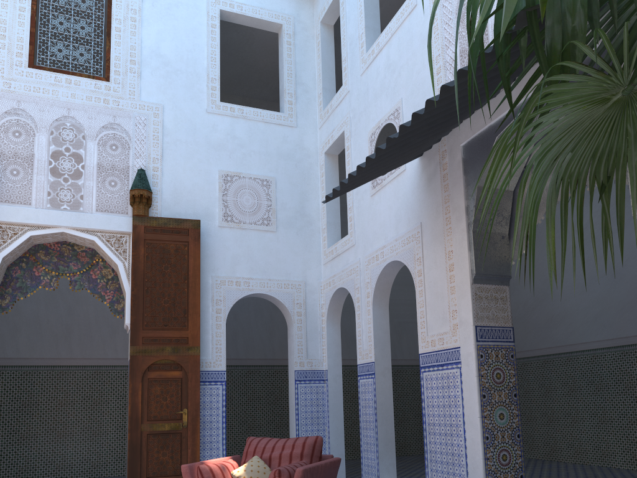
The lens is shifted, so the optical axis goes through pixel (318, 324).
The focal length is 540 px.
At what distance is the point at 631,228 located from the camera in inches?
231

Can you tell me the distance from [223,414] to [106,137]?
263 cm

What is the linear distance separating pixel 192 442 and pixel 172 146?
8.75 ft

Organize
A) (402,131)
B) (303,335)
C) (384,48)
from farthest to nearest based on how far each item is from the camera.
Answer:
(303,335) → (384,48) → (402,131)

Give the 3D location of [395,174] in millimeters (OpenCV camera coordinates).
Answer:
(573, -1114, 4033)

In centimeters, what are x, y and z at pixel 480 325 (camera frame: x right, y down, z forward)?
(94, 0, 315)

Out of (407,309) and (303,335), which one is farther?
(407,309)

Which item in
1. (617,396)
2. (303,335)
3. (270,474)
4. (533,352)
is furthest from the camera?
(533,352)

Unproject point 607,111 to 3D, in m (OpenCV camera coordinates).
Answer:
(0.96, -0.71, 1.80)

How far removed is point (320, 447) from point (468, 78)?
92.1 inches

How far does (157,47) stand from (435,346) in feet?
12.7

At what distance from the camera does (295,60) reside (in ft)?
18.3

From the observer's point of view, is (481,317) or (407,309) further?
(407,309)

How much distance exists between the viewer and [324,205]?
17.5 ft

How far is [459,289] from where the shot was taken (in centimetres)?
326

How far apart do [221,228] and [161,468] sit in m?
2.19

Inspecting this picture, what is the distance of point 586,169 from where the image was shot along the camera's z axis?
2001mm

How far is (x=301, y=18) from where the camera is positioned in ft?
18.7

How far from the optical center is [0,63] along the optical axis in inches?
179

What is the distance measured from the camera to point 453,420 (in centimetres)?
329

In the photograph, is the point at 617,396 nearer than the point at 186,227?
No

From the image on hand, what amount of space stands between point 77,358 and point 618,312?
6.24 metres

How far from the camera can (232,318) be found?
731cm
